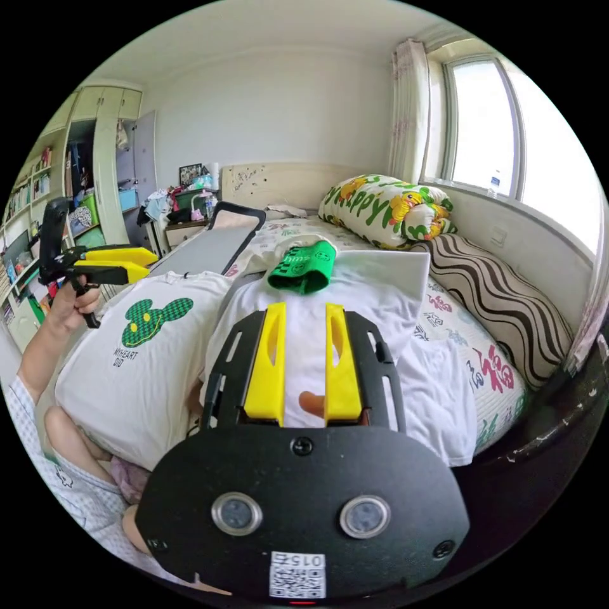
deeper object, the spot at (350, 207) vs the spot at (165, 317)	spot at (350, 207)
estimated depth of the spot at (198, 441) (cm)	4.3
proximity winner the spot at (247, 250) vs the spot at (436, 339)	spot at (436, 339)
Euclidean distance the spot at (407, 364) to the spot at (247, 250) (cm)	90.8
measured depth of the spot at (407, 364) (cm)	35.6
the spot at (155, 322) camera depth (cm)	42.3
